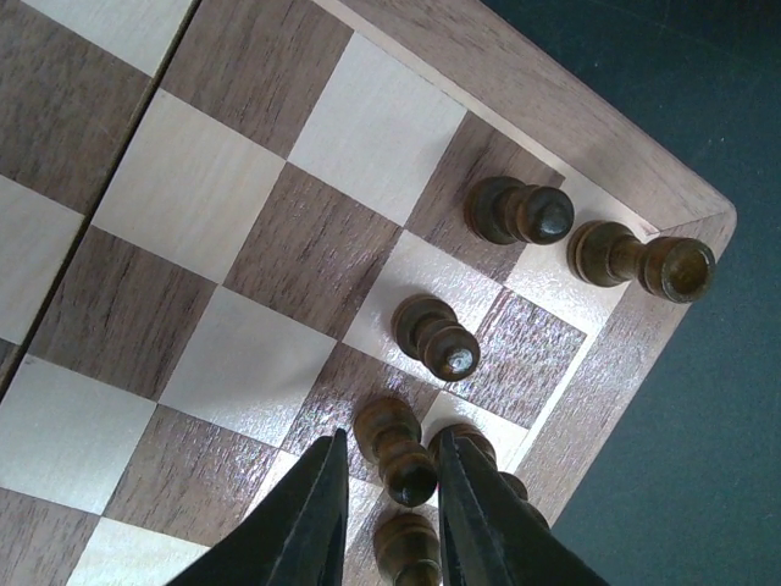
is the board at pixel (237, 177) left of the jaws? Yes.
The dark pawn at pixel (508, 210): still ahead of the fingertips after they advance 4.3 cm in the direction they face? No.
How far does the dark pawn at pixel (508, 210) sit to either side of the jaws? 2.2 cm to the right.
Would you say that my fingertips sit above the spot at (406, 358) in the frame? No.
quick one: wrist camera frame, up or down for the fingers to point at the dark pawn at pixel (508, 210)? Up.
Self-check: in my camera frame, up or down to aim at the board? Up.
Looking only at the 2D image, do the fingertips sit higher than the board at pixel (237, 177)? No.
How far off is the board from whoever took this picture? 10.1 cm.
